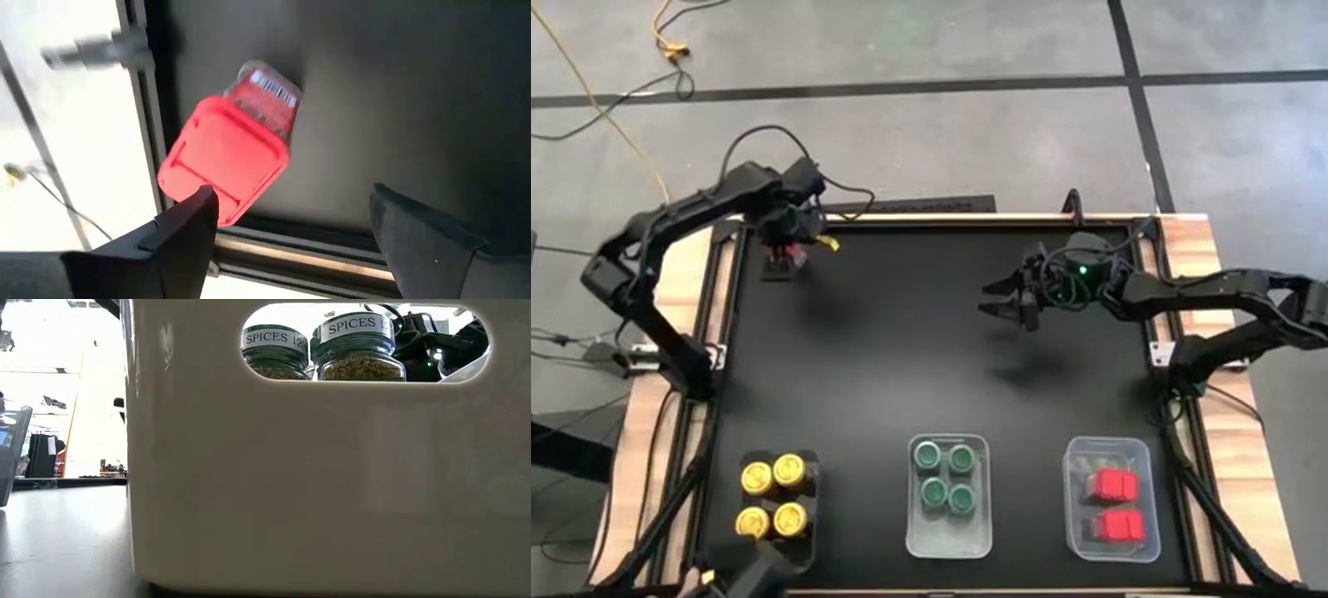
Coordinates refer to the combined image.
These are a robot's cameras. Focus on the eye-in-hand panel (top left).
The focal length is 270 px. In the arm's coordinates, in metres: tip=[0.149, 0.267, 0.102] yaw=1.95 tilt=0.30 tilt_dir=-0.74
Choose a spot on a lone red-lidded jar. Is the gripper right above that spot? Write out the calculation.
Lone red-lidded jar: at (232, 153)
Where the gripper would land: (318, 119)
Offset right in the picture ≈ -0.028 m
Offset up in the picture ≈ 0.012 m (measured parallel to the ground, though from here the point appears below the landing spot)
Picture right, in the arm's axes = (cos(yaw), sin(yaw)) = (cos(1.95), sin(1.95)) = (-0.370, 0.929)
Picture up, in the arm's axes = (-sin(yaw), cos(yaw)) = (-0.929, -0.370)
Move = offset right · picture right + offset up · picture up = -0.028 · (-0.370, 0.929) + 0.012 · (-0.929, -0.370) = (-0.001, -0.030) m
New position = tip + move = (0.149, 0.267) + (-0.001, -0.030) = (0.148, 0.237) m
Length of the move = √((-0.001)² + (-0.030)²) = 0.030 m
Lined up (within 0.02 m)? 0.030 ≥ 0.02, so no
